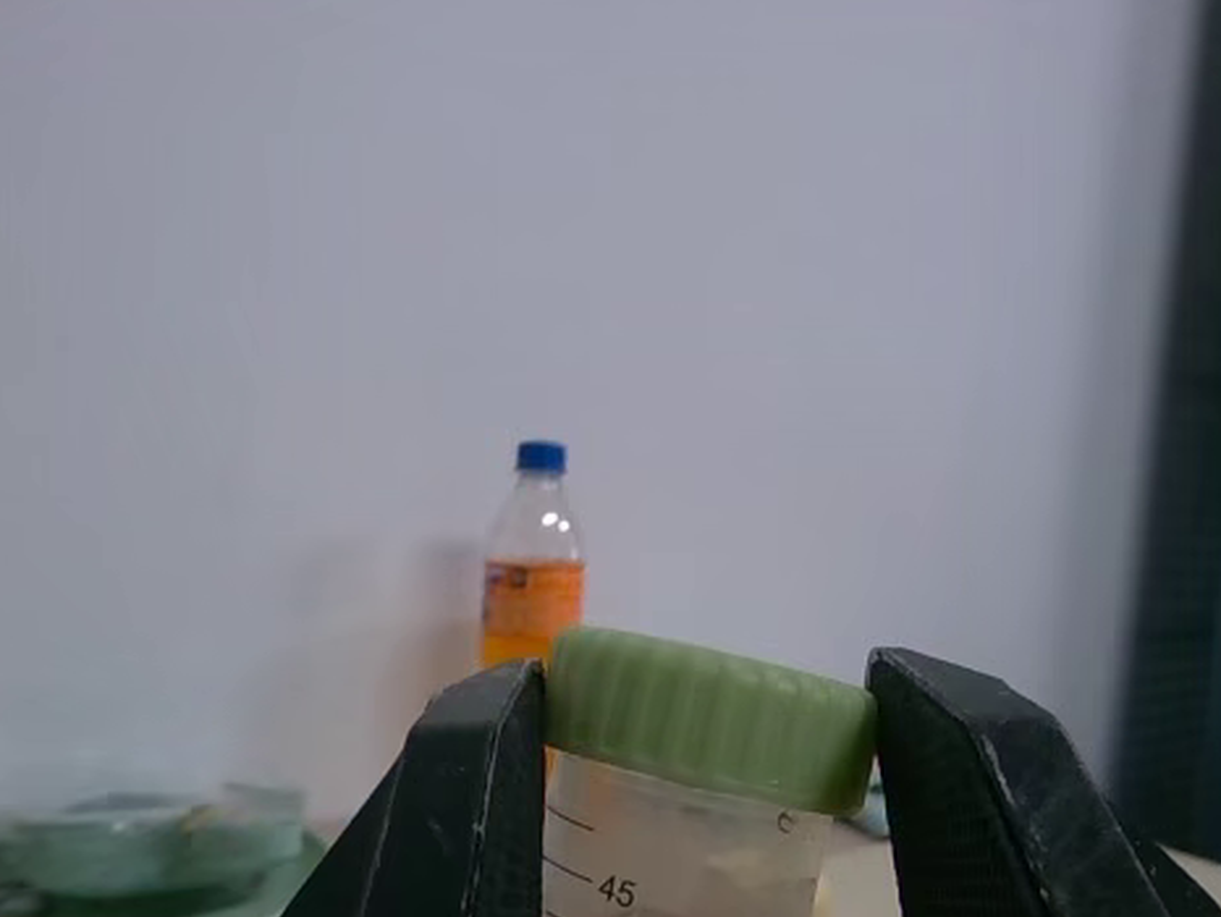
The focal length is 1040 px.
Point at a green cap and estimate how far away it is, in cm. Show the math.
Location: (690, 713)
Edges: (548, 683), (870, 756)
Apparent size = √((870 − 548)² + (756 − 683)²) = 330 px
True size ≈ 3.4 cm
Depth = focal length × true size ÷ apparent size = 1040 × 3.4 ÷ 330 = 10.7 cm
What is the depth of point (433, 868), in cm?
6.7
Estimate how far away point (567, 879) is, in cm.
10.6
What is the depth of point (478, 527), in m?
0.699
